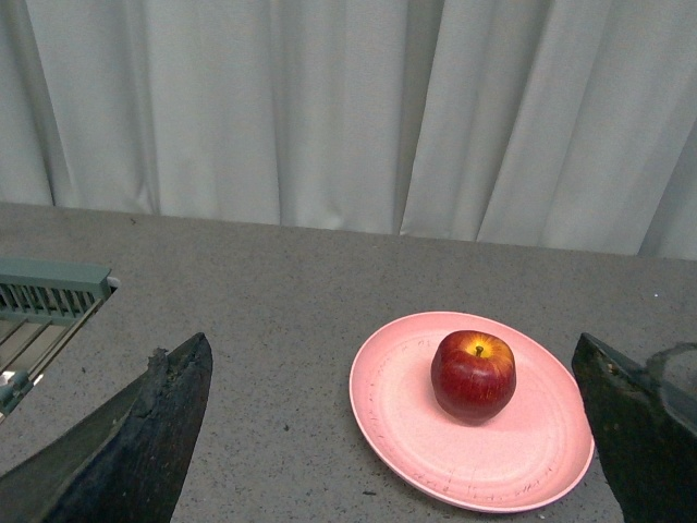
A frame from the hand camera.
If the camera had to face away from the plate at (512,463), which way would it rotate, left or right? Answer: left
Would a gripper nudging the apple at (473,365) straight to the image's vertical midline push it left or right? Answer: left
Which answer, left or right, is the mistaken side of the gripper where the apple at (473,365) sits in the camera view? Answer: left
